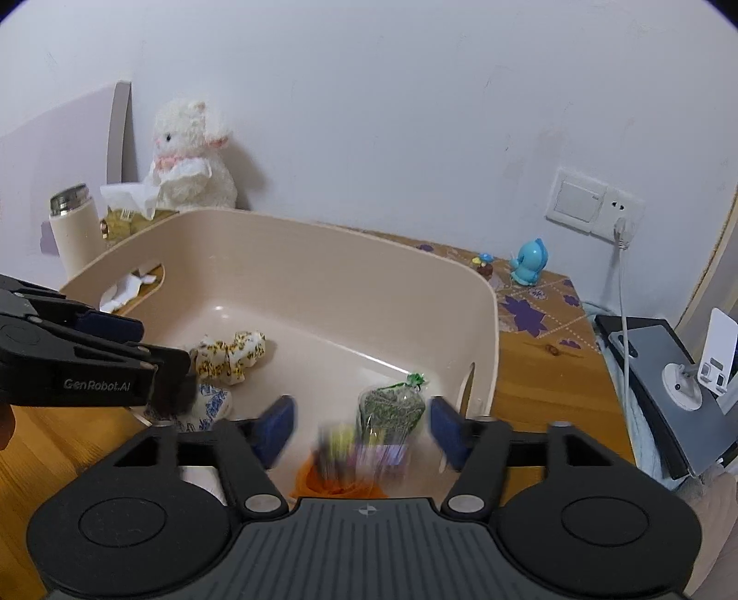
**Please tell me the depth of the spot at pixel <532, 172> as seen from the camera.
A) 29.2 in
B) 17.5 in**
B

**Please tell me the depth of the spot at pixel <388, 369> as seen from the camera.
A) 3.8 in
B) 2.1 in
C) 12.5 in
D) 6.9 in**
C

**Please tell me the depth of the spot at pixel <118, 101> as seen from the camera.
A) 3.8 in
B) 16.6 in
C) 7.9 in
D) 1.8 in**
B

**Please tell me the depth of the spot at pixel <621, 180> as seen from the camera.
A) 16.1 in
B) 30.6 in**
A

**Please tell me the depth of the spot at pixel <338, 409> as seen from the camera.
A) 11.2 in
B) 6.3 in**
A

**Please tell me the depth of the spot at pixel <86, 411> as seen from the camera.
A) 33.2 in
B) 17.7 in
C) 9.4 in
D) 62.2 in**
C

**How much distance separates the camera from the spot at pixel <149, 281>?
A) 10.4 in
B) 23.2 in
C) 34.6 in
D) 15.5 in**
D

